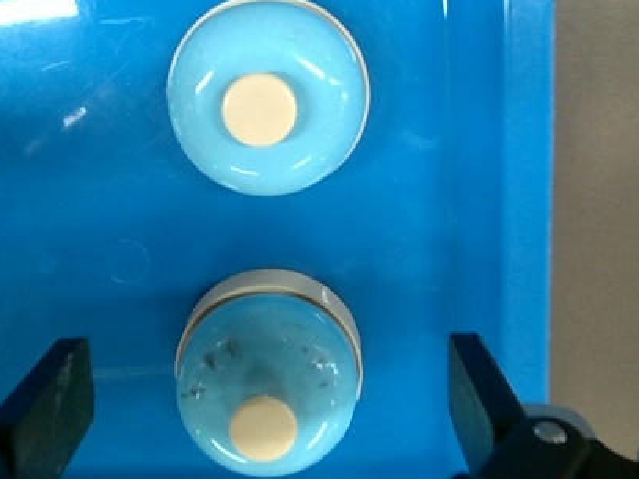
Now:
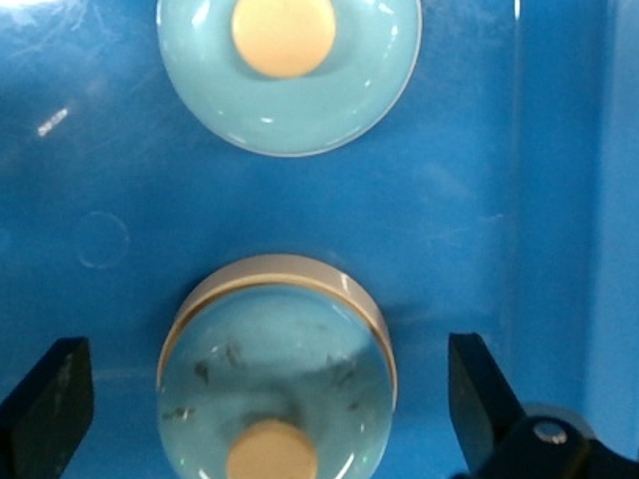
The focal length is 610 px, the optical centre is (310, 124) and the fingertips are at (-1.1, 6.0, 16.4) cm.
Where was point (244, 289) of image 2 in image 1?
[240, 297]
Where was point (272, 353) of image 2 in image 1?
[261, 346]
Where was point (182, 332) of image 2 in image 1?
[194, 330]
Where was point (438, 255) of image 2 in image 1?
[390, 265]
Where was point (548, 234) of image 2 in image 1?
[470, 249]
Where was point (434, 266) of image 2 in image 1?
[387, 274]
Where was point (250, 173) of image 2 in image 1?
[243, 206]
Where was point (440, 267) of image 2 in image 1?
[392, 275]
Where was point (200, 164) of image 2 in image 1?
[204, 199]
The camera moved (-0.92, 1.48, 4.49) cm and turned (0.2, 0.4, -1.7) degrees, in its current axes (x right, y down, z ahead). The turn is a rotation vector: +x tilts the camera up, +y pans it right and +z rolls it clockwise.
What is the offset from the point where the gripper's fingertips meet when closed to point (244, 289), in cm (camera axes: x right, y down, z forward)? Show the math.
In image 1: (240, 297)
Lens distortion: small
With the camera's turn undone = (240, 297) rotated by (-0.2, -0.4, 1.7) degrees = (230, 297)
Shift in x = 230 - 244 = -14 px
Pixels from centre = 230 - 310 = -80 px
Depth = (focal length * move right - pixels from centre * move ahead) / shift = (610 * (-0.92) - (-80) * 4.49) / (-14) = (-561.2 - (-359.2)) / (-14) = -202 / (-14) = 14.4 cm
Right of the camera = (x - centre x) * depth / focal length = (244 - 310) * 14.4 / 610 = -1.6 cm
Down from the camera = (y - centre y) * depth / focal length = (289 - 124) * 14.4 / 610 = 3.9 cm
From the fingertips = (right, down, depth) - fingertips = (-1.6, 3.9, 14.4) - (-1.1, 6.0, 16.4) = (-0.5, -2.1, -2.0) cm
Between the fingers? no
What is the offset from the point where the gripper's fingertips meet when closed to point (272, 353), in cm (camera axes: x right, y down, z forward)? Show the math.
In image 1: (261, 346)
Lens distortion: small
With the camera's turn undone = (261, 346) rotated by (-0.2, -0.4, 1.7) degrees = (250, 347)
Shift in x = 250 - 272 = -22 px
Pixels from centre = 250 - 310 = -60 px
Depth = (focal length * move right - pixels from centre * move ahead) / shift = (610 * (-0.92) - (-60) * 4.49) / (-22) = (-561.2 - (-269.4)) / (-22) = -291.8 / (-22) = 13.3 cm
Right of the camera = (x - centre x) * depth / focal length = (272 - 310) * 13.3 / 610 = -0.8 cm
Down from the camera = (y - centre y) * depth / focal length = (353 - 124) * 13.3 / 610 = 5.0 cm
From the fingertips = (right, down, depth) - fingertips = (-0.8, 5.0, 13.3) - (-1.1, 6.0, 16.4) = (0.3, -1.0, -3.1) cm
Between the fingers? maybe
